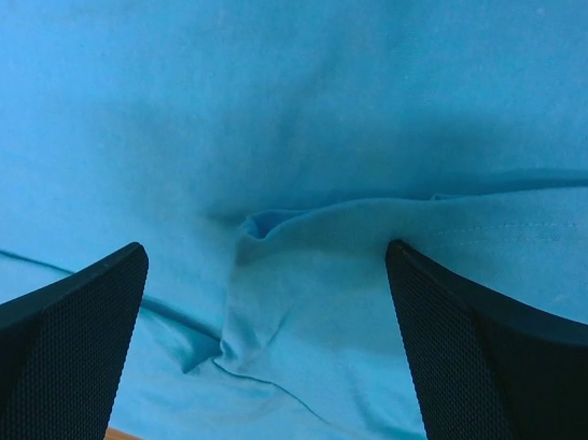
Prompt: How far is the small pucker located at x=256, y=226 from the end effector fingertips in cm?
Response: 1.5 cm

